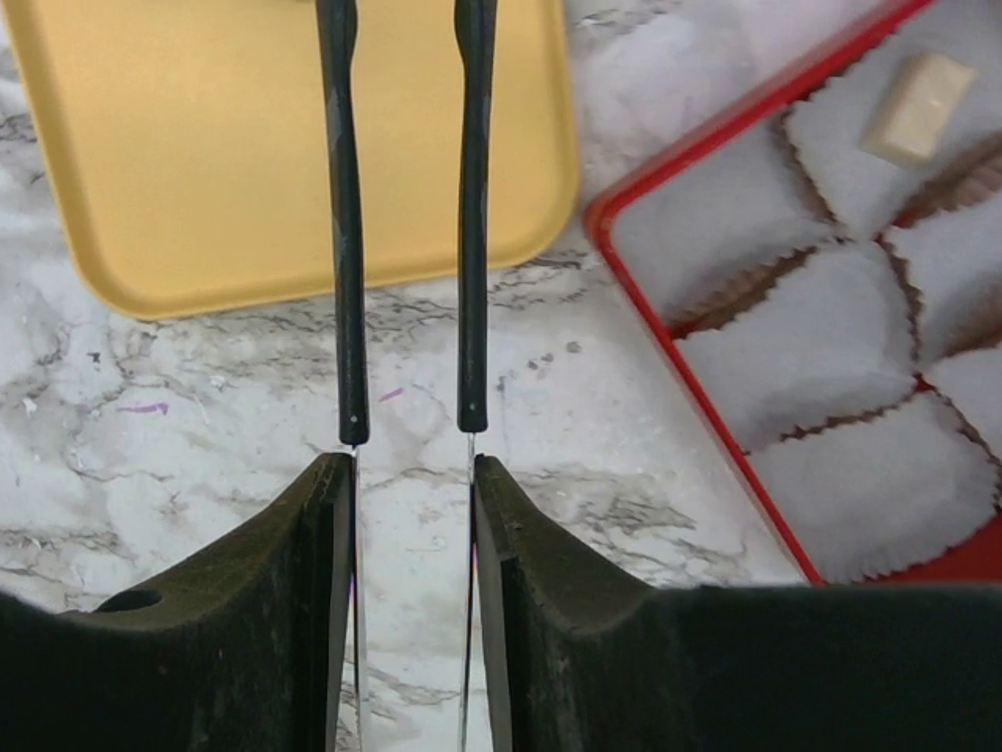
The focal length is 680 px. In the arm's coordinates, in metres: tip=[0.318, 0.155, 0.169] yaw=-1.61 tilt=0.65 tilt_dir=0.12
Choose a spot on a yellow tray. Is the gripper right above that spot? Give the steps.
Yellow tray: at (173, 85)
Where the gripper would land: (469, 341)
Error right in the picture ≈ -0.124 m
Error up in the picture ≈ 0.109 m
Picture right, in the arm's axes = (cos(yaw), sin(yaw)) = (cos(-1.61), sin(-1.61)) = (-0.039, -0.999)
Picture up, in the arm's axes = (-sin(yaw), cos(yaw)) = (0.999, -0.039)
Move = error right · picture right + error up · picture up = -0.124 · (-0.039, -0.999) + 0.109 · (0.999, -0.039) = (0.114, 0.120) m
Goal = tip + move = (0.318, 0.155) + (0.114, 0.120) = (0.432, 0.275) m
Length of the move = √(0.114² + 0.120²) = 0.166 m
Lined up (within 0.02 m)? 0.166 ≥ 0.02, so no
